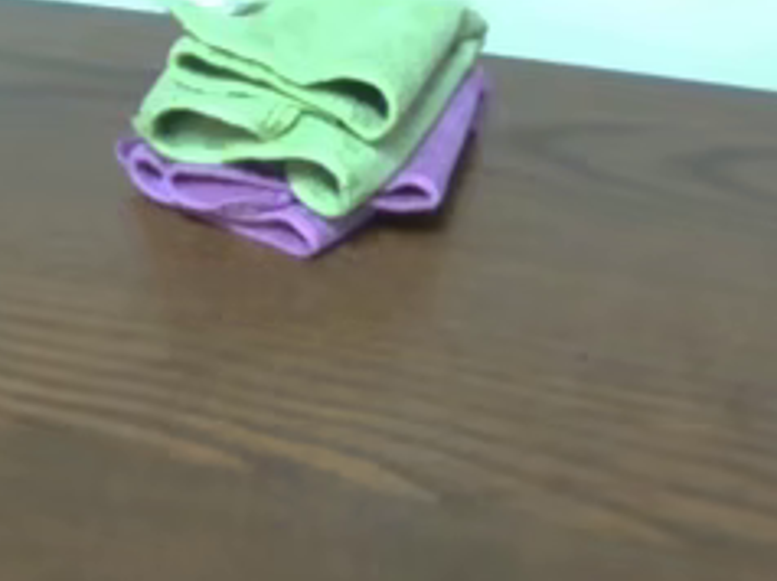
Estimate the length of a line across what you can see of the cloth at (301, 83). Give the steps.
Actual size ~ 10.8 cm
Opposite edges: (174, 48), (432, 120)
Size in pixels = sqrt((432 - 174)**2 + (120 - 48)**2) = 268 px
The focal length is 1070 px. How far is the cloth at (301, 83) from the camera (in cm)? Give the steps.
Distance = focal length * actual size / size in pixels = 1070 * 10.8 / 268 = 43.1 cm
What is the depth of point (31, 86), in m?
0.54
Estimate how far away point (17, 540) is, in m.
0.31
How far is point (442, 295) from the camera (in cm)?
41.8
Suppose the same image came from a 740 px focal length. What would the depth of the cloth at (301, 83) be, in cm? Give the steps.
Distance = focal length * actual size / size in pixels = 740 * 10.8 / 268 = 29.8 cm
